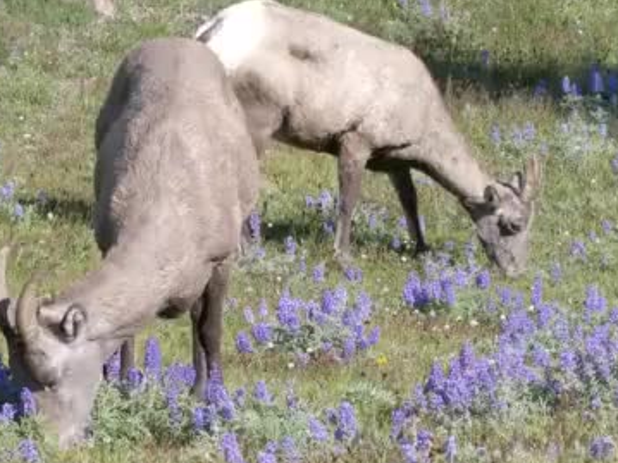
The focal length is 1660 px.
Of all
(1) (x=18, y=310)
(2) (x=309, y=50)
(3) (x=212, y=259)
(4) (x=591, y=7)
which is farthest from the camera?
(4) (x=591, y=7)

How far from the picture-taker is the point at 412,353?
37.0ft

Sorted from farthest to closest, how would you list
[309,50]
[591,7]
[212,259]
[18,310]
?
[591,7]
[309,50]
[212,259]
[18,310]

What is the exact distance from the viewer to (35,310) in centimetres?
793

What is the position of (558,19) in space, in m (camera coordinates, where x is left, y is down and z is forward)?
(-3.33, -2.83, 22.18)

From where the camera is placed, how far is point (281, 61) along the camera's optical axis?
47.6 feet

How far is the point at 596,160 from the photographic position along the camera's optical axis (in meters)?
17.9

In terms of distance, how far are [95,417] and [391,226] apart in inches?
321

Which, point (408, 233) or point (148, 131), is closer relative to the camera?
point (148, 131)

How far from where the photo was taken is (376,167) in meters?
15.7

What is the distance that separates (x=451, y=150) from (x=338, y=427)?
7483 millimetres

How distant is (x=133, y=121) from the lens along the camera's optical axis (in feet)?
32.5

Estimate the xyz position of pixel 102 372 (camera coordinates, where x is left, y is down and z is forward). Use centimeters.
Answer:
(109, 75, 877)

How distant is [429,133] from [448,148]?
0.94ft

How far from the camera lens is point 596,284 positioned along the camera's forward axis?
1392cm

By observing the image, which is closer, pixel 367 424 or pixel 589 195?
pixel 367 424

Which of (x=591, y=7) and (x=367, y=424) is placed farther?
(x=591, y=7)

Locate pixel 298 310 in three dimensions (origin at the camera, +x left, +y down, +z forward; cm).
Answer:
(7, 57, 1189)

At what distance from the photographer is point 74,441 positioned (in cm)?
808

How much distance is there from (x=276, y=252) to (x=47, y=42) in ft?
23.7

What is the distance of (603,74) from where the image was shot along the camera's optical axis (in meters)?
20.5

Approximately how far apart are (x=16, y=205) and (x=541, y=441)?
25.9 ft

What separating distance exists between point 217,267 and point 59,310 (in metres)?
1.65
